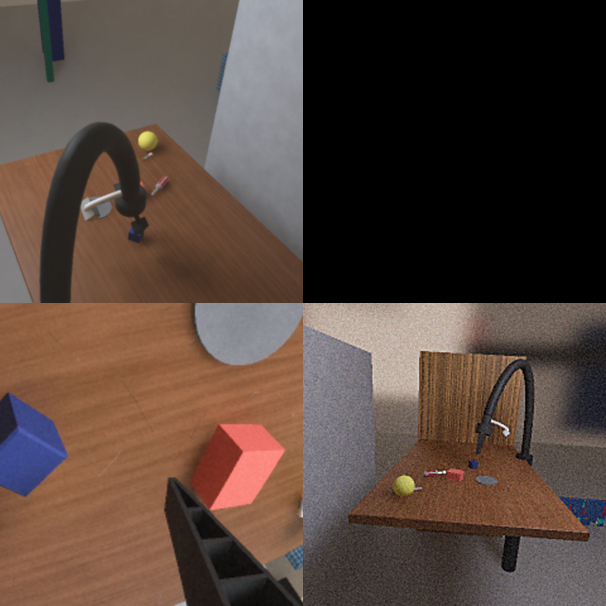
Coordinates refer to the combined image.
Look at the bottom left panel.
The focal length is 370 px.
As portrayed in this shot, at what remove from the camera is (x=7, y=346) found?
154 millimetres

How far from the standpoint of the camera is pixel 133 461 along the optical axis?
0.793 ft

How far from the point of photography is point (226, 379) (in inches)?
9.05

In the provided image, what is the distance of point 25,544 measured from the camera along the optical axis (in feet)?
0.819

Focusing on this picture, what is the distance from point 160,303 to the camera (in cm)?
17.5

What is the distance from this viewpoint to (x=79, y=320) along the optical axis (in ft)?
0.530
